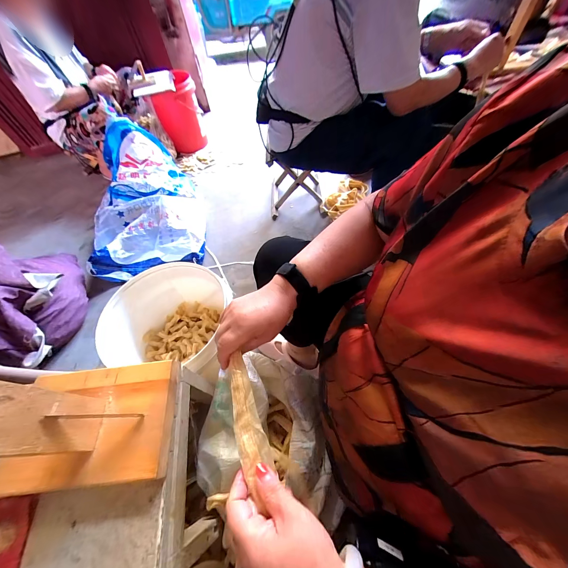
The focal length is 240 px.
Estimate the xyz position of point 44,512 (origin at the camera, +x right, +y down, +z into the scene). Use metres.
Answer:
(-0.295, 0.281, 0.297)

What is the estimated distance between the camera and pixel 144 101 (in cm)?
140.9

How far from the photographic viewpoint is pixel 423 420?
0.644 feet

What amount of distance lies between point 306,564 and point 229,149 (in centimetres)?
170.1

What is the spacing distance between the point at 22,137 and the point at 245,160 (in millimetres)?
1591

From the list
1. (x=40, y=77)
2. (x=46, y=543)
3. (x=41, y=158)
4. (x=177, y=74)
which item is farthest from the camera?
(x=41, y=158)

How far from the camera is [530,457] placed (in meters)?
0.147

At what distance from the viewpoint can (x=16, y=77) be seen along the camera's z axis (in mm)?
1130

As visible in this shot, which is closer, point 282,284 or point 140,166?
point 282,284

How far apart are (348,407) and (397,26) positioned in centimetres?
92.6

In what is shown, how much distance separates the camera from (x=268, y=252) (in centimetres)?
49.9

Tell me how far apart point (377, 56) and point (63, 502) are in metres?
1.137

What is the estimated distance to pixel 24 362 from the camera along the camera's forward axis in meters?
0.748

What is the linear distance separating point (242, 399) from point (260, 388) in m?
0.182

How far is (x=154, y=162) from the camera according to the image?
3.866 ft

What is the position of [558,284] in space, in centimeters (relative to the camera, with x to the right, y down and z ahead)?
(16.4, 0.0, 14.5)

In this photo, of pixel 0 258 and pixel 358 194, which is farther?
pixel 358 194

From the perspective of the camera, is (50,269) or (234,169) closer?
(50,269)

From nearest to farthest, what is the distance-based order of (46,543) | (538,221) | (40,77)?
(538,221)
(46,543)
(40,77)

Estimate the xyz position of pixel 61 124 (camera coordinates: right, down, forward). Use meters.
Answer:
(-1.170, -0.840, 1.273)

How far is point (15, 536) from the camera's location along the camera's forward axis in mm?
285

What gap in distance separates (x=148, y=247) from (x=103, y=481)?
993 millimetres

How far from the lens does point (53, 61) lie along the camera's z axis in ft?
3.796
